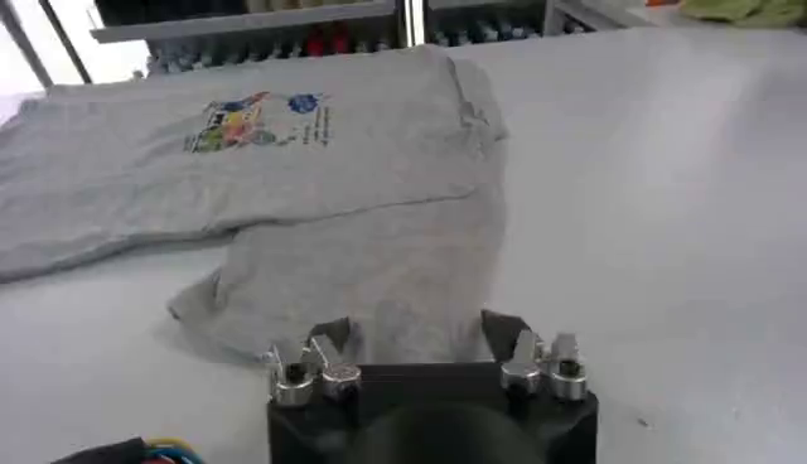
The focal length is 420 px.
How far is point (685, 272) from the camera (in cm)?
25.3
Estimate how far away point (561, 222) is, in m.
0.296
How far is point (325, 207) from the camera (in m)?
0.324
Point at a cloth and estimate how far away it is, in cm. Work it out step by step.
Pixel: (387, 266)
Edge pixels: (228, 252), (496, 252)
Span in the image = 496 − 228 = 268 px
Actual span ≈ 18.2 cm
Depth = focal length × actual span / span in the image = 420 × 18.2 / 268 = 28.5 cm
